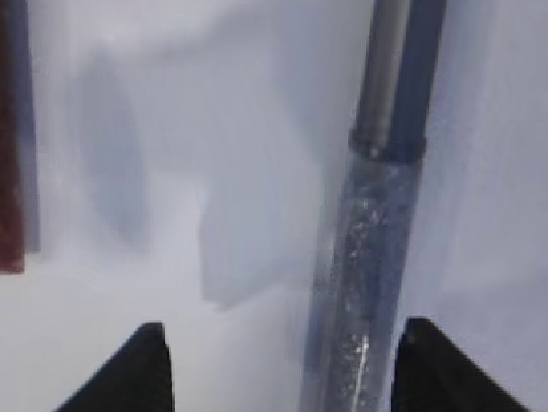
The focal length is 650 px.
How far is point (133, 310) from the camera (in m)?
0.148
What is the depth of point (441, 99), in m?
0.122
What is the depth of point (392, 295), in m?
0.127
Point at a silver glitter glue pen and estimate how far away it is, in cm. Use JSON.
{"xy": [388, 133], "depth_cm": 11.2}
